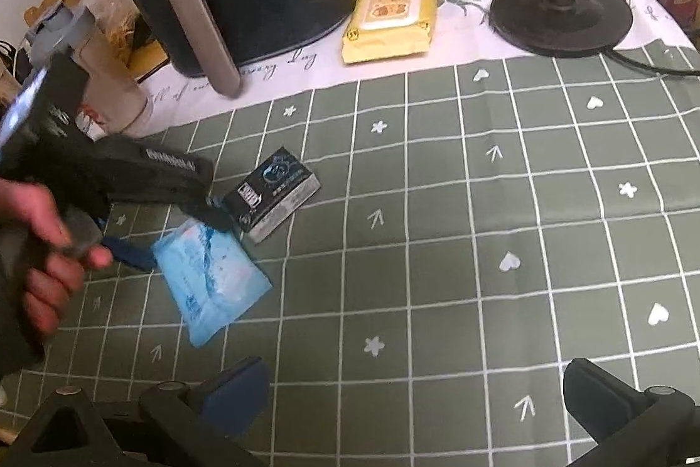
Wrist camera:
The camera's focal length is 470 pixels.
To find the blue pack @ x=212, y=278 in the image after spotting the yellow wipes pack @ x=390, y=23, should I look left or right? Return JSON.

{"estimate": "left"}

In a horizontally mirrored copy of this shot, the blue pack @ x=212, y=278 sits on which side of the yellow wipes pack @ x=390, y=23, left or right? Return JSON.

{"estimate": "right"}

